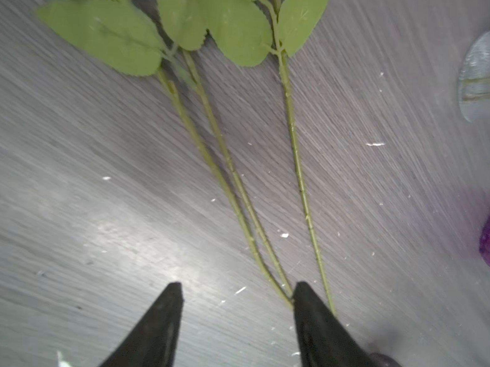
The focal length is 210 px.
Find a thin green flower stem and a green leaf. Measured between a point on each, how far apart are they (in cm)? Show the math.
Thin green flower stem: at (191, 64), depth ≈ 12.8 cm
Green leaf: at (183, 22), depth ≈ 11.1 cm
Difference across the image ≈ 1.3 cm
Depth difference = 12.8 - 11.1 = 1.7 cm
Straight-line distance = sqrt(difference across the image^2 + depth difference^2) = sqrt(1.3^2 + 1.7^2) = 2.1 cm
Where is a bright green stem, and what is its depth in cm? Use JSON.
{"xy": [283, 59], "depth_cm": 14.5}
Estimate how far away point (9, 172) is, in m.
0.111
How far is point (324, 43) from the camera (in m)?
0.159
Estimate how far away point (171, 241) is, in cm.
14.9
